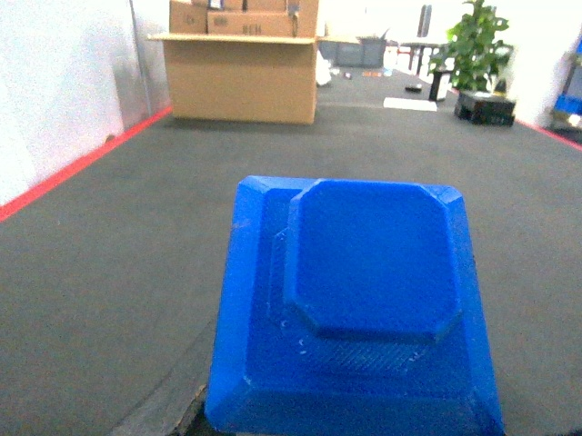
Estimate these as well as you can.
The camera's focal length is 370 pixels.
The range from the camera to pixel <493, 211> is 68 cm.
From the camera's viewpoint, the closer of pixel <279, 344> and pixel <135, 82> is pixel <279, 344>.
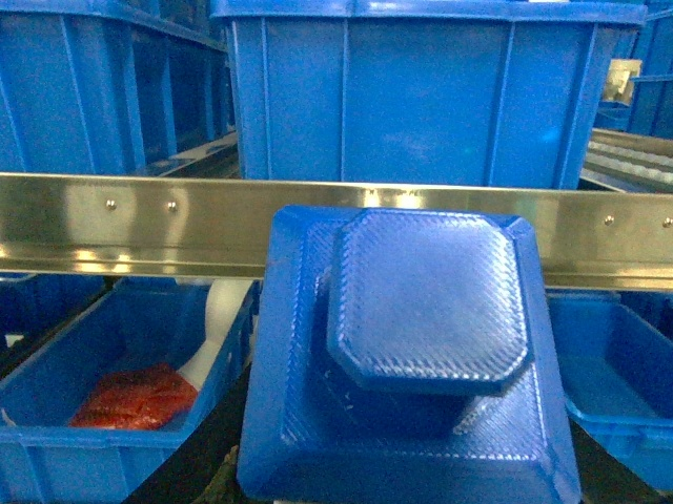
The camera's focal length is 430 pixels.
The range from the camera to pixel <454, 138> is 37 cm.
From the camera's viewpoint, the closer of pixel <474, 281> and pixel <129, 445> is pixel <474, 281>.
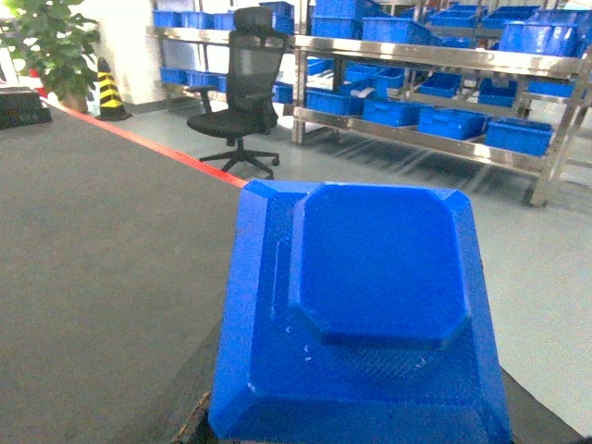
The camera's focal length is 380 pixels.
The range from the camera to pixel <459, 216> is 7 cm.
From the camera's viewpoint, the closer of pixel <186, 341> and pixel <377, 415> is pixel <377, 415>.
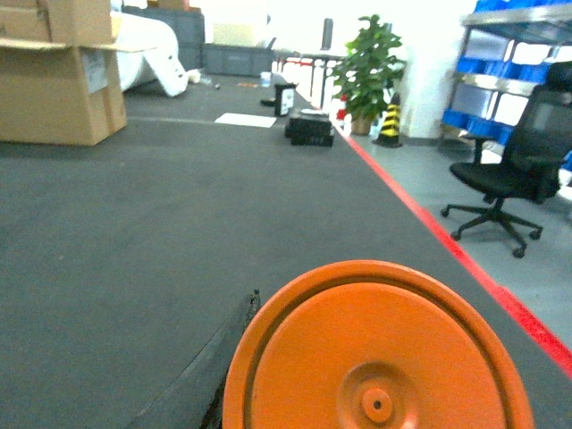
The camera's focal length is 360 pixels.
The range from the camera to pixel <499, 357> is 7 cm.
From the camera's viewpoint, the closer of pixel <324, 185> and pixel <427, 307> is pixel <427, 307>.
